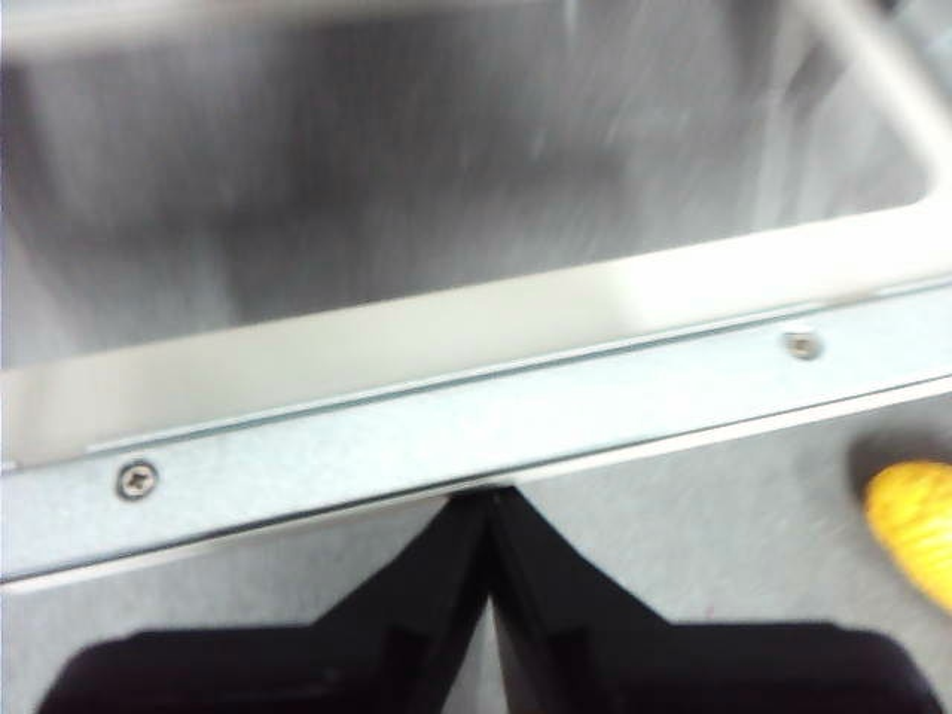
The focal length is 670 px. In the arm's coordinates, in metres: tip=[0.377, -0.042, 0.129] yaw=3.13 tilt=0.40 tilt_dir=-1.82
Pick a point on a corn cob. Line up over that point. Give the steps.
Corn cob: at (915, 522)
Spot straight below the gripper: (455, 446)
Offset right in the picture ≈ 0.161 m
Offset up in the picture ≈ -0.027 m
Picture right, in the arm's axes = (cos(yaw), sin(yaw)) = (cos(3.13), sin(3.13)) = (-1.000, 0.012)
Picture up, in the arm's axes = (-sin(yaw), cos(yaw)) = (-0.012, -1.000)
Move = offset right × picture right + offset up × picture up = 0.161 × (-1.000, 0.012) + (-0.027) × (-0.012, -1.000) = (-0.161, 0.029) m
Goal = tip + move = (0.377, -0.042) + (-0.161, 0.029) = (0.216, -0.013) m
Length of the move = √((-0.161)² + 0.029²) = 0.164 m
Lined up to begin with (within 0.02 m)? 0.164 ≥ 0.02, so no
